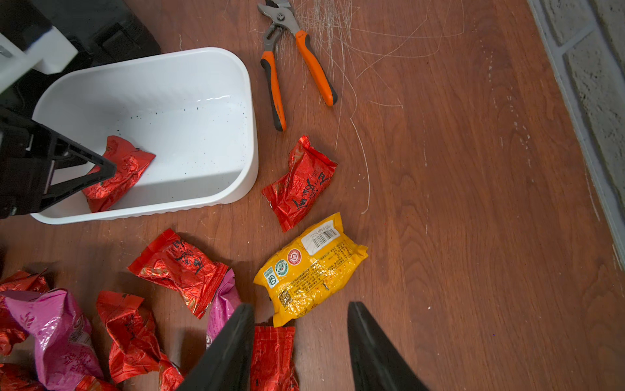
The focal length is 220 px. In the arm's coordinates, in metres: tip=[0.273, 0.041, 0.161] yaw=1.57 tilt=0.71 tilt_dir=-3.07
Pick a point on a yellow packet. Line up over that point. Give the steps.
Yellow packet: at (311, 267)
Spot straight below the gripper: (311, 279)
Error right in the image ≈ -0.001 m
Error up in the image ≈ 0.011 m
Image right, in the arm's axes = (cos(yaw), sin(yaw)) = (cos(1.57), sin(1.57)) = (0.001, 1.000)
Image up, in the arm's axes = (-sin(yaw), cos(yaw)) = (-1.000, 0.001)
Move = error right × image right + error up × image up = -0.001 × (0.001, 1.000) + 0.011 × (-1.000, 0.001) = (-0.011, -0.001) m
Target = tip + move = (0.273, 0.041) + (-0.011, -0.001) = (0.262, 0.040) m
Length of the move = √((-0.011)² + (-0.001)²) = 0.011 m
Lined up to begin with (within 0.02 m)? 0.011 < 0.02, so yes
